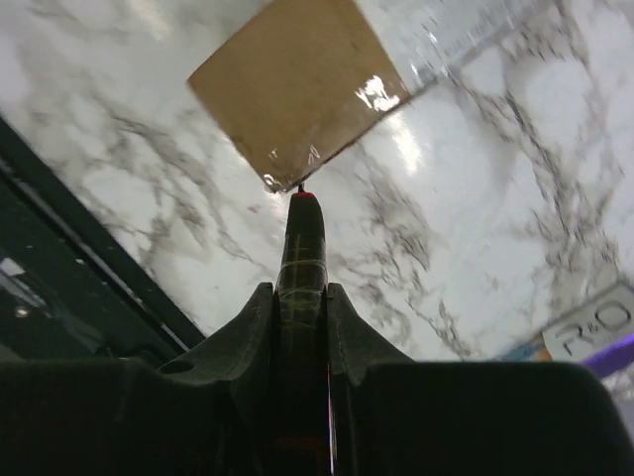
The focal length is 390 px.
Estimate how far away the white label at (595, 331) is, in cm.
35.6
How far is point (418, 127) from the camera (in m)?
0.270
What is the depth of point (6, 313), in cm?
32.8
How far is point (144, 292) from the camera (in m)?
0.335
